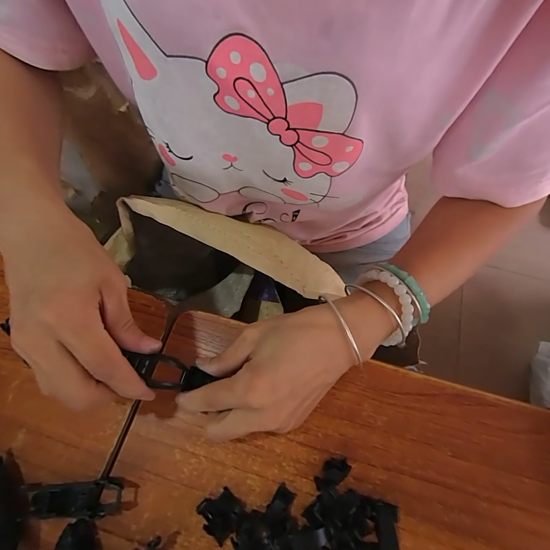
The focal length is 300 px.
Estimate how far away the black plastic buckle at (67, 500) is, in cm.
19.9
